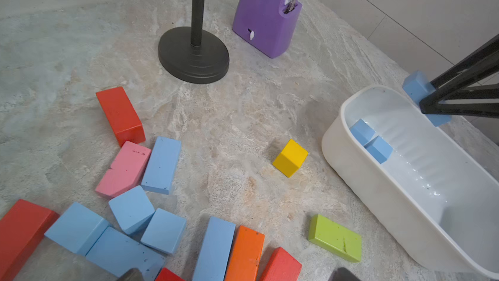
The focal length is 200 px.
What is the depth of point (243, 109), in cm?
29.7
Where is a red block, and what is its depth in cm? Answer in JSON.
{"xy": [15, 241], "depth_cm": 15.5}
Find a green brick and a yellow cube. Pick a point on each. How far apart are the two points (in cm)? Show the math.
Green brick: pixel (336, 238), depth ≈ 22.4 cm
Yellow cube: pixel (291, 158), depth ≈ 24.2 cm
Gap across the image ≈ 9.7 cm
Depth gap = 24.2 - 22.4 = 1.8 cm
Straight-line distance = sqrt(gap across the image^2 + depth gap^2) = sqrt(9.7^2 + 1.8^2) = 9.9 cm
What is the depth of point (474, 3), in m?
0.396
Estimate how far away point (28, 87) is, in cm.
23.0
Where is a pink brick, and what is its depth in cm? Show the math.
Pixel: (121, 178)
Edge pixels: (111, 163), (139, 180)
Size in pixels = sqrt((139 - 111)^2 + (180 - 163)^2) = 33 px
Actual size ≈ 3.2 cm
Distance from the camera = focal length * actual size / size in pixels = 200 * 3.2 / 33 = 19.4 cm
